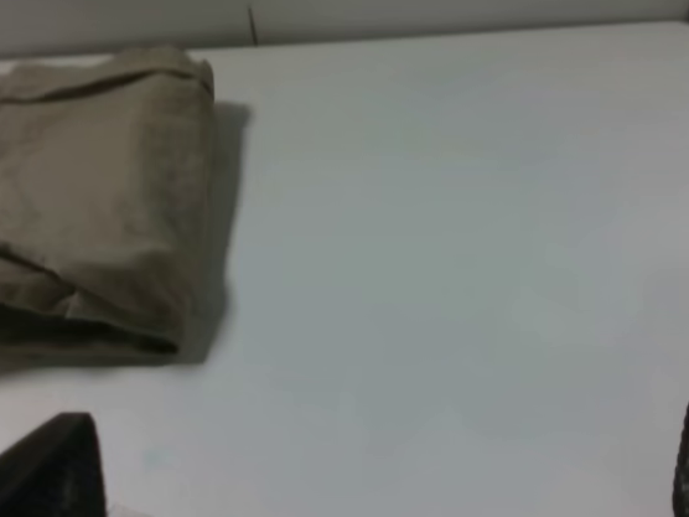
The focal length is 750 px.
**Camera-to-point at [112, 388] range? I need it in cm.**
45.7 centimeters

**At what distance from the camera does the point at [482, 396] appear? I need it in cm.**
43.8 centimeters

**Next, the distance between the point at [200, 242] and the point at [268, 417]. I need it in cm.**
14.0 centimeters

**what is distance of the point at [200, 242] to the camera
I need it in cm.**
51.5 centimeters

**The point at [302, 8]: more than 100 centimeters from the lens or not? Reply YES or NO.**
NO

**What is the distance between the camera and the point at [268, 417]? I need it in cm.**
43.7 centimeters

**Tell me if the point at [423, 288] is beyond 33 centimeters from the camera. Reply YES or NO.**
YES

